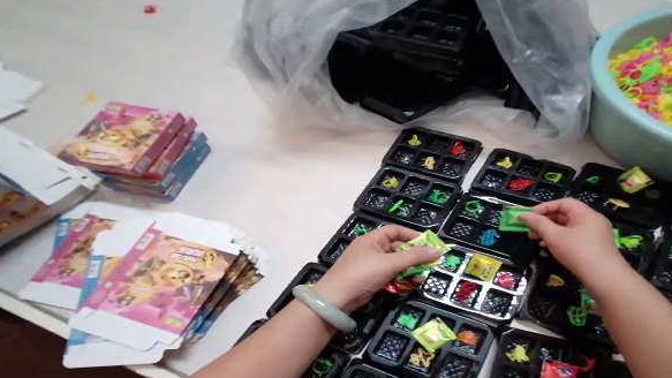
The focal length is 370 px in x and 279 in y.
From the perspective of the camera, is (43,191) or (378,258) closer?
(378,258)

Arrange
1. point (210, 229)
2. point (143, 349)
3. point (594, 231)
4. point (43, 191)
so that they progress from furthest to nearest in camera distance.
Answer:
point (43, 191), point (210, 229), point (143, 349), point (594, 231)

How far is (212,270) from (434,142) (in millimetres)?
360

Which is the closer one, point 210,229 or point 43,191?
point 210,229

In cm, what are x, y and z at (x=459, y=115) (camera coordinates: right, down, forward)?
(17.5, -13.4, 53.6)

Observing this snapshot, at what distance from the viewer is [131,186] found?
53.8 cm

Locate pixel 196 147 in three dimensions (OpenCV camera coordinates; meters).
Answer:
(-0.183, -0.069, 0.554)

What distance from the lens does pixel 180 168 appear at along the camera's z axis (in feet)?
1.75

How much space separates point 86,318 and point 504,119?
0.58 m

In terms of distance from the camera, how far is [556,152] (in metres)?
0.49

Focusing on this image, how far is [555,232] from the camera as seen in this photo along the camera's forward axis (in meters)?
0.32

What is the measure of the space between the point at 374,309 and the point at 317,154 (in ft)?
0.96

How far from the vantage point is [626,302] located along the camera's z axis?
246 mm

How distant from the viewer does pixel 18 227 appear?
1.651 feet

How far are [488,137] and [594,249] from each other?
28.5 centimetres

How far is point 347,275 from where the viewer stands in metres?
0.30

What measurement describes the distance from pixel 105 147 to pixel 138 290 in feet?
0.75

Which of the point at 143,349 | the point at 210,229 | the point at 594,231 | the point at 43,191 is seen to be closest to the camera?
the point at 594,231

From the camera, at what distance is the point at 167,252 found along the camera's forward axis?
0.42 meters

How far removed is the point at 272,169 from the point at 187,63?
1.150ft

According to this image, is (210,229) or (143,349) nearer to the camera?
(143,349)

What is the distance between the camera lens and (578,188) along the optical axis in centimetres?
43.8

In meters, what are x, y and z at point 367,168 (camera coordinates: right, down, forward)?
(0.044, -0.035, 0.506)
